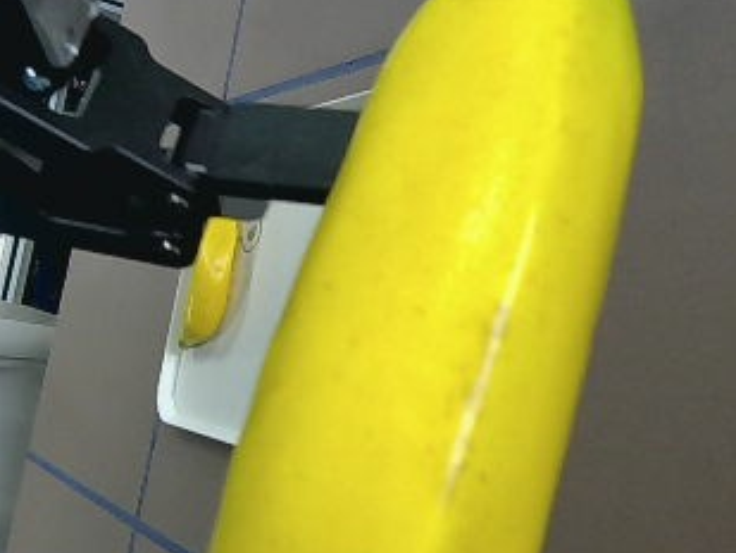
Let me check the distance from point 36,84 to point 649,413. Report lengths in mm. Number only.
Answer: 360
I'm trying to figure out if point 36,84 or point 560,160 is closer to the camera. Which?
Answer: point 560,160
I want to know how far point 427,547 is from the camera. Report lengths in mm. Number only.
Answer: 126
Roughly how much farther back than point 475,89 is point 649,413 in mm? Number only.
Answer: 375
For this photo, is point 653,358 or point 165,475 closer to the camera?
Answer: point 653,358
